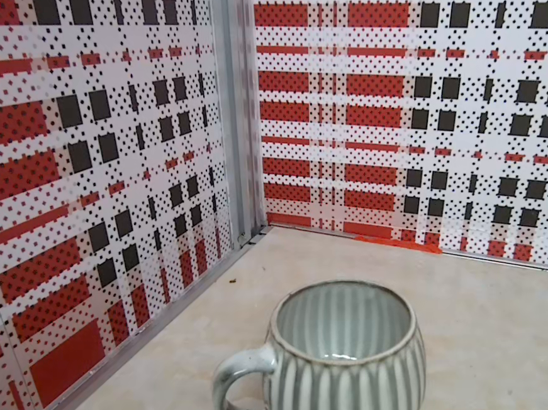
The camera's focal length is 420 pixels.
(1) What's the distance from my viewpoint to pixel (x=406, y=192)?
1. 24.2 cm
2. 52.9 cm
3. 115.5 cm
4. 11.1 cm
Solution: 2
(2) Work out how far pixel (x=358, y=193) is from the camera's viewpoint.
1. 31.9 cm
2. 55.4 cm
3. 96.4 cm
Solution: 2
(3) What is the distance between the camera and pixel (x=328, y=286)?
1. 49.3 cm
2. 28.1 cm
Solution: 2
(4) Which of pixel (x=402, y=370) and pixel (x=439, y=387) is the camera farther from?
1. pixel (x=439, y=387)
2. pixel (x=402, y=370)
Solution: 1
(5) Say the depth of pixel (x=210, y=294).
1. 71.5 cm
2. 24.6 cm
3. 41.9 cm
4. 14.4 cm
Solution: 3
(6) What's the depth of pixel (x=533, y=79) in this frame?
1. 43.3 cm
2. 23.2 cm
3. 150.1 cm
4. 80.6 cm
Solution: 1
